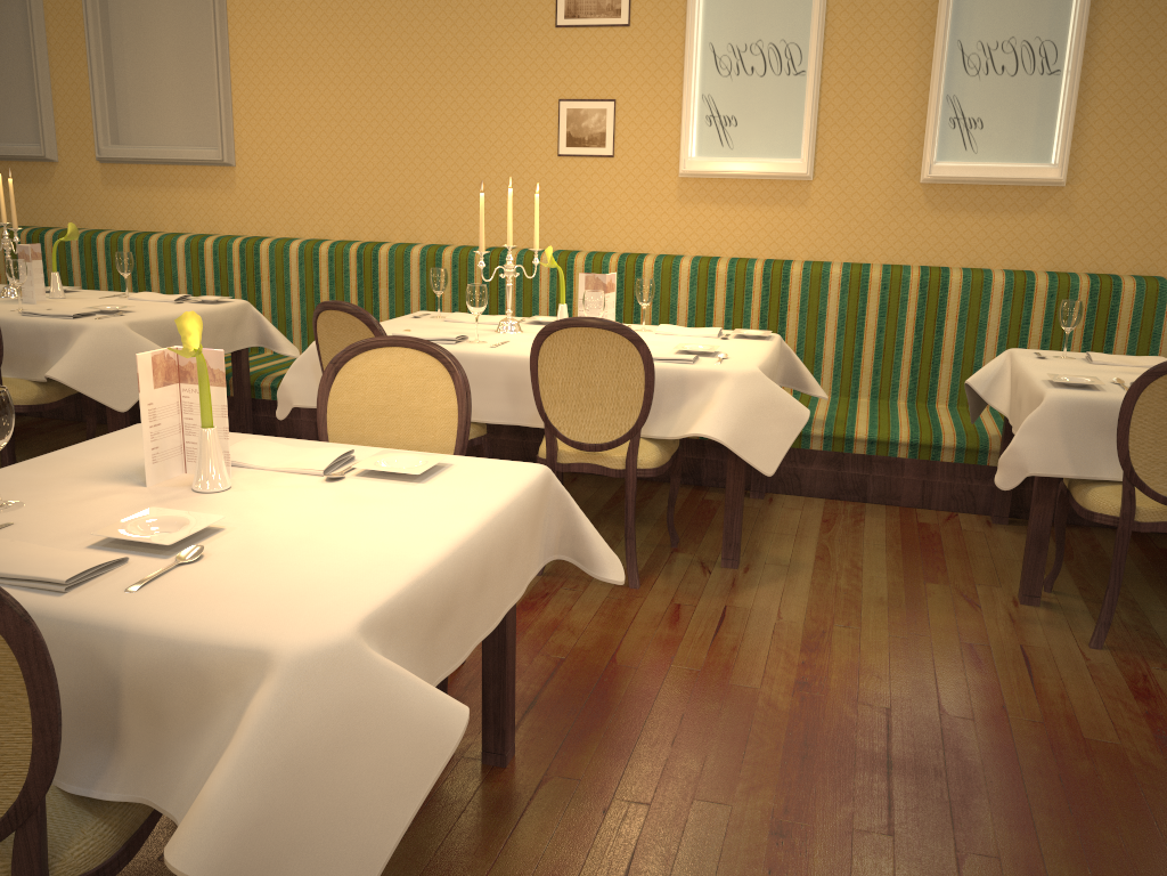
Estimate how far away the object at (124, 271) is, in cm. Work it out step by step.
Opposite edges: (125, 250), (125, 297)
Real span ≈ 23.6 cm
Apparent span = 297 − 250 = 47 px
Focal length ≈ 1010 px
Distance = focal length × real span ÷ apparent span = 1010 × 23.6 ÷ 47 = 507.1 cm
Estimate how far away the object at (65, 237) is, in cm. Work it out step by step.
Opposite edges: (71, 221), (51, 297)
Real span ≈ 39.0 cm
Apparent span = √((71 − 51)² + (297 − 221)²) = 79 px
Distance = focal length × real span ÷ apparent span = 1010 × 39.0 ÷ 79 = 498.6 cm
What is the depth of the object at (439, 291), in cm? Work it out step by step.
Opposite edges: (438, 267), (441, 320)
Real span ≈ 24.4 cm
Apparent span = √((441 − 438)² + (320 − 267)²) = 53 px
Distance = focal length × real span ÷ apparent span = 1010 × 24.4 ÷ 53 = 465.0 cm
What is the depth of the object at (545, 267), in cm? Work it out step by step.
Opposite edges: (545, 248), (567, 317)
Real span ≈ 30.1 cm
Apparent span = √((567 − 545)² + (317 − 248)²) = 72 px
Distance = focal length × real span ÷ apparent span = 1010 × 30.1 ÷ 72 = 422.2 cm
